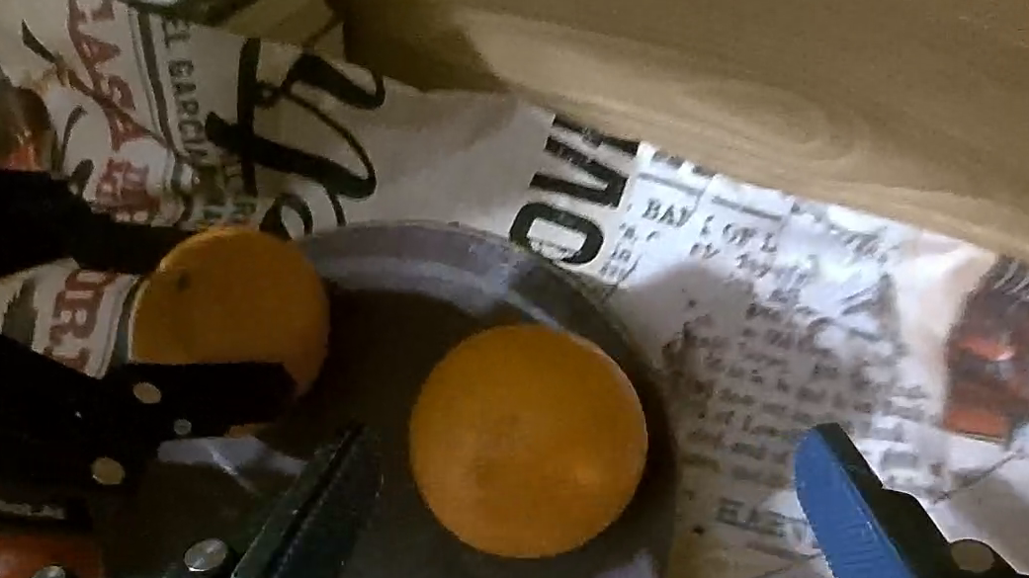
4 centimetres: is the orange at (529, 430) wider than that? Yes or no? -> Yes
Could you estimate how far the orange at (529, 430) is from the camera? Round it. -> 14 centimetres
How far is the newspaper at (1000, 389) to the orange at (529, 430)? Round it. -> 20 centimetres
